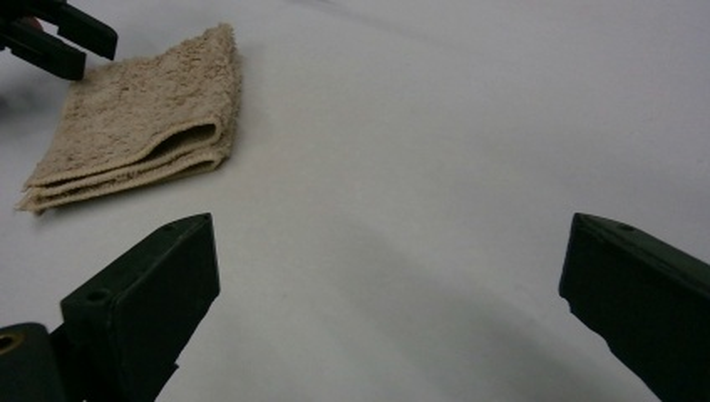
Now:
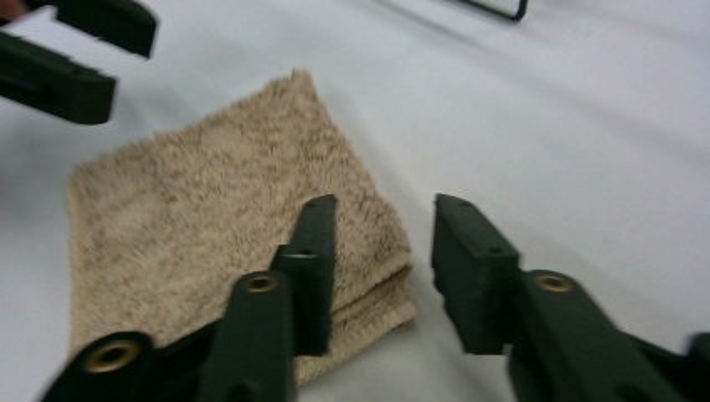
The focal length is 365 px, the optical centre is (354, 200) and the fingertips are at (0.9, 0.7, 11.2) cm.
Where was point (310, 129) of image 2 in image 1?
[211, 59]
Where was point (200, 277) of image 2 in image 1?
[121, 127]
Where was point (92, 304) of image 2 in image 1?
[64, 136]
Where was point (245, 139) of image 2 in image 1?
[177, 60]
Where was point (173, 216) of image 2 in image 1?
[121, 97]
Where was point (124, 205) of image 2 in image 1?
[100, 89]
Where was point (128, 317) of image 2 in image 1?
[78, 142]
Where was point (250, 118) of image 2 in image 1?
[186, 50]
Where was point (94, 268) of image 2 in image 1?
[71, 119]
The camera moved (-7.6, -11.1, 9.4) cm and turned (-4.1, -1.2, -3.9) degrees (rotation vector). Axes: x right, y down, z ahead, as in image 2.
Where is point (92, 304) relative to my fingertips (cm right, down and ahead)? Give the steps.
Same point in image 1: (64, 136)
Lens distortion: small
Corrected for the turn = (64, 136) rotated by (4.1, 1.2, 3.9) degrees = (77, 90)
Parallax in y = 90 − 304 = -214 px
Pixels from centre = 90 − 200 = -110 px
Depth = (focal length × move down − pixels from centre × move ahead) ÷ parallax = (365 × (-11.1) − (-110) × 9.4) ÷ (-214) = (-4051.5 − (-1034)) ÷ (-214) = -3017.5 ÷ (-214) = 14.1 cm
Right of the camera = (x − centre x) × depth ÷ focal length = (92 − 354) × 14.1 ÷ 365 = -10.1 cm
Down from the camera = (y − centre y) × depth ÷ focal length = (304 − 200) × 14.1 ÷ 365 = 4.0 cm
From the fingertips = (right, down, depth) − fingertips = (-10.1, 4.0, 14.1) − (0.9, 0.7, 11.2) = (-11.0, 3.3, 2.9) cm
Between the fingers? no
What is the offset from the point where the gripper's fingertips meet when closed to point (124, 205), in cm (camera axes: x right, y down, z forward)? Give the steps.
Same point in image 1: (100, 89)
Lens distortion: small
Corrected for the turn = (100, 89) rotated by (4.1, 1.2, 3.9) degrees = (114, 44)
Parallax in y = 44 − 205 = -161 px
Pixels from centre = 44 − 200 = -156 px
Depth = (focal length × move down − pixels from centre × move ahead) ÷ parallax = (365 × (-11.1) − (-156) × 9.4) ÷ (-161) = (-4051.5 − (-1466.4)) ÷ (-161) = -2585.1 ÷ (-161) = 16.1 cm
Right of the camera = (x − centre x) × depth ÷ focal length = (124 − 354) × 16.1 ÷ 365 = -10.1 cm
Down from the camera = (y − centre y) × depth ÷ focal length = (205 − 200) × 16.1 ÷ 365 = 0.2 cm
From the fingertips = (right, down, depth) − fingertips = (-10.1, 0.2, 16.1) − (0.9, 0.7, 11.2) = (-11.0, -0.5, 4.9) cm
Between the fingers? no
